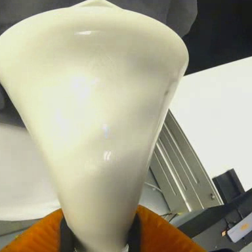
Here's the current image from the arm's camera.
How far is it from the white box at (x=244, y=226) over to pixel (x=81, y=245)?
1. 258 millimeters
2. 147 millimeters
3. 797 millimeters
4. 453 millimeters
3
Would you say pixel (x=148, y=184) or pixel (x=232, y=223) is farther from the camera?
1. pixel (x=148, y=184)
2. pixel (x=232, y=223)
1
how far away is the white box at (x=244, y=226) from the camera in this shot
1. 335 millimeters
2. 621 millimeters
2
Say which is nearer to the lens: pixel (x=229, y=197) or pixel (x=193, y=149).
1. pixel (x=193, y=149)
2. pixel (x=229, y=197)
2
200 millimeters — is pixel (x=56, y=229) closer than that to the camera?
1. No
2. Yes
2
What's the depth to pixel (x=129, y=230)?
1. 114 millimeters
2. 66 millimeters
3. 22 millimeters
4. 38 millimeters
1
